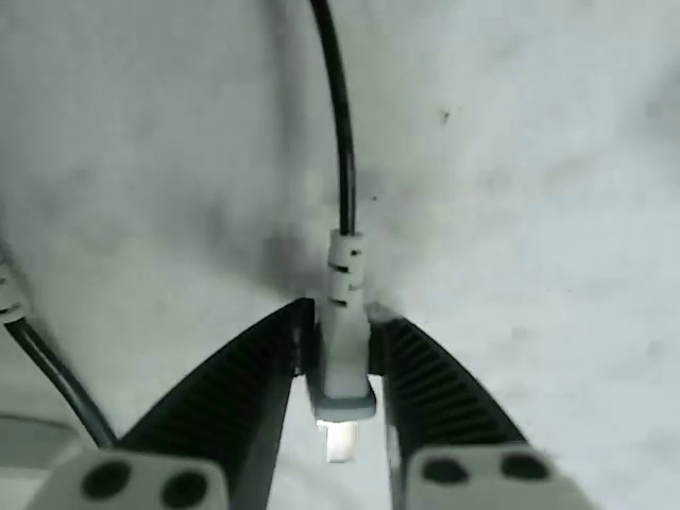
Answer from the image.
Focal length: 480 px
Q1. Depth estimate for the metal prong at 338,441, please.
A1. 11.7 cm

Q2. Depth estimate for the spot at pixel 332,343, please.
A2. 11.1 cm

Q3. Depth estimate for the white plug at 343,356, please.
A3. 11.2 cm

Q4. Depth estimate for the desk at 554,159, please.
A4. 11.6 cm

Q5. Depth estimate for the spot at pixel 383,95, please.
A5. 10.9 cm

